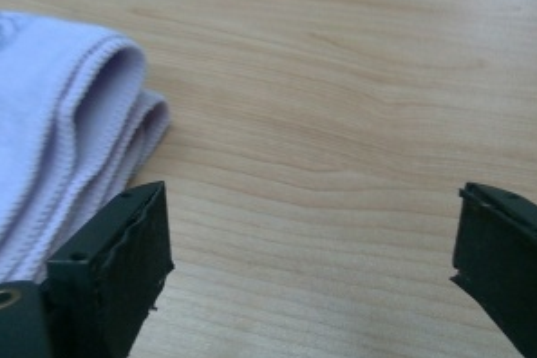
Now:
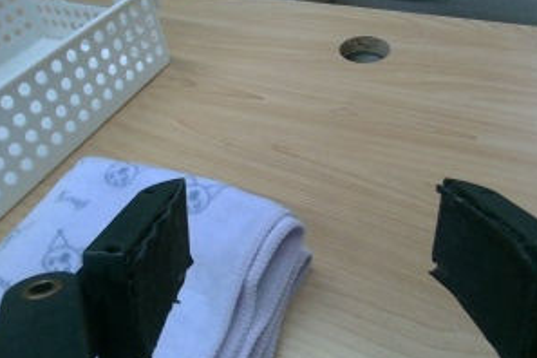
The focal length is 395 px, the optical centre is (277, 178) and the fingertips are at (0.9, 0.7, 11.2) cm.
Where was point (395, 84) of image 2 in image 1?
out of view
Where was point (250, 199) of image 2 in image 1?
[71, 26]
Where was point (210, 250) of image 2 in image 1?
[11, 88]
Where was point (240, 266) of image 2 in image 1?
[49, 96]
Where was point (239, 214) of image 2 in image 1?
[54, 41]
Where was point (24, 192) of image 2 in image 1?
out of view
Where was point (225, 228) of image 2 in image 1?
[33, 59]
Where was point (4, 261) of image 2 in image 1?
out of view
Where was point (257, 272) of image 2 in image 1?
[73, 99]
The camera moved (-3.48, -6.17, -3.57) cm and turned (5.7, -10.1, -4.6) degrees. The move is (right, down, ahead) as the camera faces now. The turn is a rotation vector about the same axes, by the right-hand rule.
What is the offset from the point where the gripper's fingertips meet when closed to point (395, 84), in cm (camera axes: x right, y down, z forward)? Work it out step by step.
Match in image 1: out of view, so can't triangulate
Estimated depth ≈ 34.2 cm
Right of the camera = (x - centre x) × depth / focal length = (395 - 277) × 34.2 / 395 = 10.2 cm
Down from the camera = (y - centre y) × depth / focal length = (84 - 178) × 34.2 / 395 = -8.1 cm
From the fingertips = (right, down, depth) - fingertips = (10.2, -8.1, 34.2) - (0.9, 0.7, 11.2) = (9.3, -8.8, 23.0) cm
Between the fingers? no
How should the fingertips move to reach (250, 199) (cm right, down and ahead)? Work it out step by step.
Match in image 1: (71, 26)
Lens distortion: small
Corrected for the turn = (71, 26) rotated by (-5.7, 10.1, 4.6) degrees = (168, 66)
Disparity in y = 66 - 199 = -133 px
Pixels from centre = 66 - 178 = -112 px
Depth = (focal length × move down - pixels from centre × move ahead) / disparity = (395 × (-6.17) - (-112) × (-3.57)) / (-133) = (-2437.15 - 399.84) / (-133) = -2836.99 / (-133) = 21.3 cm
Right of the camera = (x - centre x) × depth / focal length = (250 - 277) × 21.3 / 395 = -1.5 cm
Down from the camera = (y - centre y) × depth / focal length = (199 - 178) × 21.3 / 395 = 1.1 cm
From the fingertips = (right, down, depth) - fingertips = (-1.5, 1.1, 21.3) - (0.9, 0.7, 11.2) = (-2.4, 0.4, 10.1) cm
Between the fingers? no
